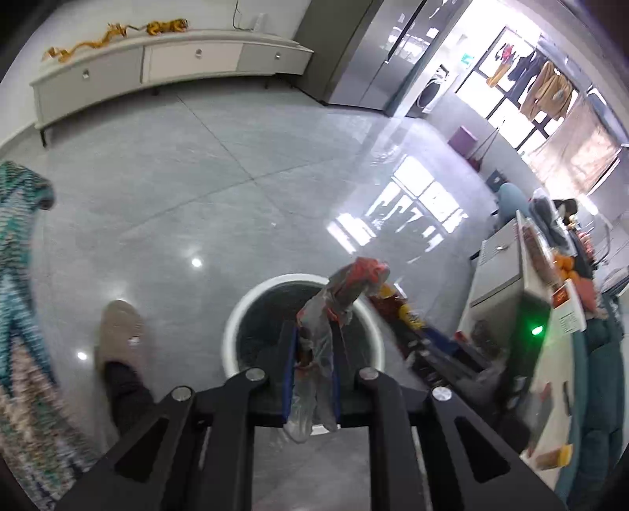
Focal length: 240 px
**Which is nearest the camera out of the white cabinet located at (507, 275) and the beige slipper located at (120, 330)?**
The beige slipper, I think.

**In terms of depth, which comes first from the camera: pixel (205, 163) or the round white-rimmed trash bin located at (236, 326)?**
Should be the round white-rimmed trash bin located at (236, 326).

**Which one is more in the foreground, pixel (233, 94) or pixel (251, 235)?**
Pixel (251, 235) is nearer.

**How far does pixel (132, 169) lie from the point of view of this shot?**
Its depth is about 67.5 cm.

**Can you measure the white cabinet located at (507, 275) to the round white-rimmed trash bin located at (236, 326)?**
It comes to 85.5 cm.

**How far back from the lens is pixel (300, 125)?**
Around 123.6 cm.

